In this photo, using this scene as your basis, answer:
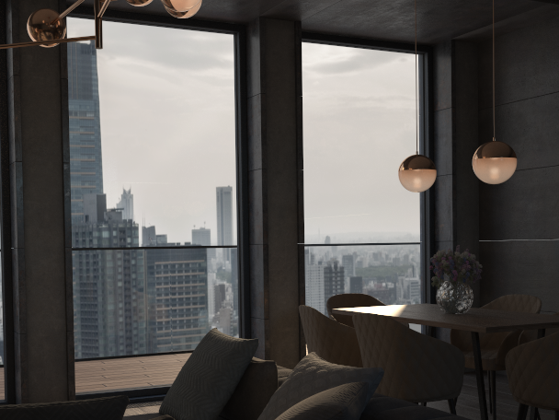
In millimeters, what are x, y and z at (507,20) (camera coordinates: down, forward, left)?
(-1547, 6888, -1878)

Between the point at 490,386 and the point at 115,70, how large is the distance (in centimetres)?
362

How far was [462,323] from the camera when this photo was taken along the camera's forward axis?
13.9ft

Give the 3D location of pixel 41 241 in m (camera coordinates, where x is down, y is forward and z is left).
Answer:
(0.23, 5.71, 1.69)

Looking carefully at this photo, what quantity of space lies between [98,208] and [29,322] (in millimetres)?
1043

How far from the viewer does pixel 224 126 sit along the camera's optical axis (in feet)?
22.0

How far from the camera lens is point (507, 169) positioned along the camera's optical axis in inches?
177

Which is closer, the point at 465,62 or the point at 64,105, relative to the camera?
the point at 64,105

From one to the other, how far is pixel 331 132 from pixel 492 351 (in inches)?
104

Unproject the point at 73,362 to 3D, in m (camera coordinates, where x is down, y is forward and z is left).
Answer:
(1.09, 5.74, 1.49)

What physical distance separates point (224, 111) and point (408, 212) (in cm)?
200

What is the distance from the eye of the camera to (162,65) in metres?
6.49

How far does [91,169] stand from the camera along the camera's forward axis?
20.3ft

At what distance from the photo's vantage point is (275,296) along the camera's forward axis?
6553 millimetres

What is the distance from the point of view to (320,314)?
4601 mm

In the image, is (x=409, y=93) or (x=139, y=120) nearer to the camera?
(x=139, y=120)

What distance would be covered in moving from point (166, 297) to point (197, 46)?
2032mm

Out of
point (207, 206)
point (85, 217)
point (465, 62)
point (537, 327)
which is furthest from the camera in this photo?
point (465, 62)

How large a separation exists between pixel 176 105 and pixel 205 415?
139 inches

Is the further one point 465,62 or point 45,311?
point 465,62

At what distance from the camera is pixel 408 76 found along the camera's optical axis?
24.9 feet

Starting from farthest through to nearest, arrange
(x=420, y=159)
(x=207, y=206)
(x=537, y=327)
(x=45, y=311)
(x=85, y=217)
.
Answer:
(x=207, y=206)
(x=85, y=217)
(x=45, y=311)
(x=420, y=159)
(x=537, y=327)

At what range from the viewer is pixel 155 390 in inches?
247
